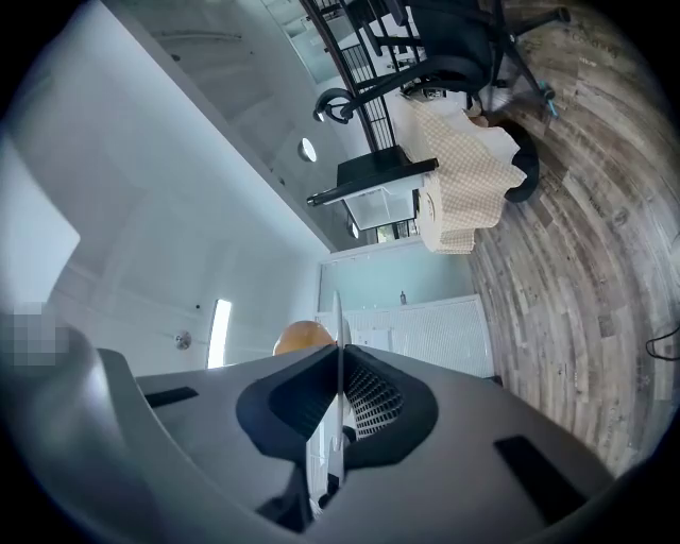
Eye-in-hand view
camera range to the spot at pixel [266, 341]: 2.9 metres.
the spot at pixel [421, 340] distance to camera: 1.9 metres.
depth to the spot at pixel [215, 287]: 2.2 metres.
Distance (the spot at pixel [215, 287], the spot at pixel [393, 309]): 2.8 metres.
closest between the spot at pixel [393, 309] and the spot at pixel [404, 384]: The spot at pixel [404, 384].
more remote of the spot at pixel [310, 366] and the spot at pixel [341, 358]: The spot at pixel [341, 358].
